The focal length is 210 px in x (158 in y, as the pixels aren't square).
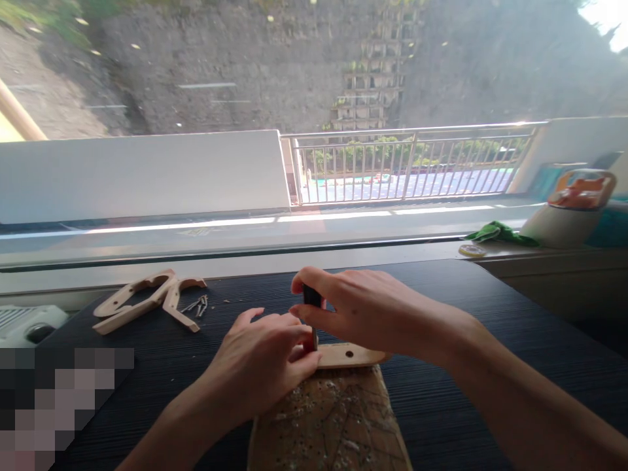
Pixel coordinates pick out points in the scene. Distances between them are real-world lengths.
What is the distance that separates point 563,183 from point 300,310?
72.8 centimetres

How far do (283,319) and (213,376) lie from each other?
0.268ft

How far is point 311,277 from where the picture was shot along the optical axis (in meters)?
0.175

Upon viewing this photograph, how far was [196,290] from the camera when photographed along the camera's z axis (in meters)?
0.421

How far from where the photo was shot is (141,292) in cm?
42.9

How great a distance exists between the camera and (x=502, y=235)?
52.9 cm

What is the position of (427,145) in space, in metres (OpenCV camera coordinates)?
(1.434, -1.507, 2.631)

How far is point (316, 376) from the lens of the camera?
8.50 inches

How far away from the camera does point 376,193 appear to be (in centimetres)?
289.3

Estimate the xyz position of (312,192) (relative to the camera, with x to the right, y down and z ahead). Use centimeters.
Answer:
(-2.0, -77.7, 282.7)

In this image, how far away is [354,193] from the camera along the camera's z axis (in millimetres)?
2852

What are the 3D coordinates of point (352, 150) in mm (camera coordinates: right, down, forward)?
(484, -1422, 2643)

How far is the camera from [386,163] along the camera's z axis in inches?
110.39

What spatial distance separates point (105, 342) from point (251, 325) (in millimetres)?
285

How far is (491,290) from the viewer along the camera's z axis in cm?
36.0
